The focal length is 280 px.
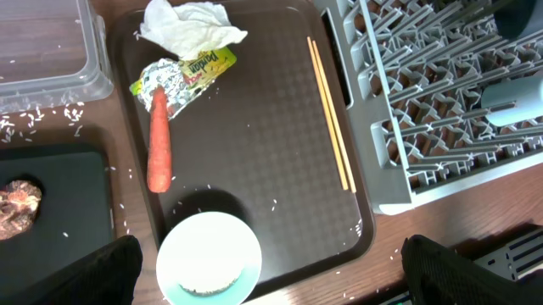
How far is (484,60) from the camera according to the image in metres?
0.484

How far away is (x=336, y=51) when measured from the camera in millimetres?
408

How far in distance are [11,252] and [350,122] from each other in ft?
1.494

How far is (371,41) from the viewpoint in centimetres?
33.7

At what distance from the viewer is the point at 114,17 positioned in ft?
1.177

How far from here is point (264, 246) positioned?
0.382 m

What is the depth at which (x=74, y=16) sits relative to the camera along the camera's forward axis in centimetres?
34.1

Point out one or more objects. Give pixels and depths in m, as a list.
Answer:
- yellow-green wrapper [182,77]: 0.358 m
- white bowl [208,257]: 0.351 m
- brown serving tray [255,144]: 0.389 m
- chopsticks [331,111]: 0.417 m
- black tray [69,195]: 0.328 m
- white tissue [191,24]: 0.358 m

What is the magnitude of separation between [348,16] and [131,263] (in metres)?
0.383

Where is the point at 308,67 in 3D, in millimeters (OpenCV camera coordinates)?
(52, -129, 416)

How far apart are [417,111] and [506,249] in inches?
10.80

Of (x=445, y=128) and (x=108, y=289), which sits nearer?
(x=108, y=289)

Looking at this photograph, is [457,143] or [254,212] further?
[457,143]

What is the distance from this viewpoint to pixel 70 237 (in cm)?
32.5

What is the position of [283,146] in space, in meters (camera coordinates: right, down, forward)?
(0.014, -0.008, 0.398)

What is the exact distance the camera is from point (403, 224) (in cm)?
43.9

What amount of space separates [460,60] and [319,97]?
0.879 feet

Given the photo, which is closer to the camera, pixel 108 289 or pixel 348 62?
pixel 108 289
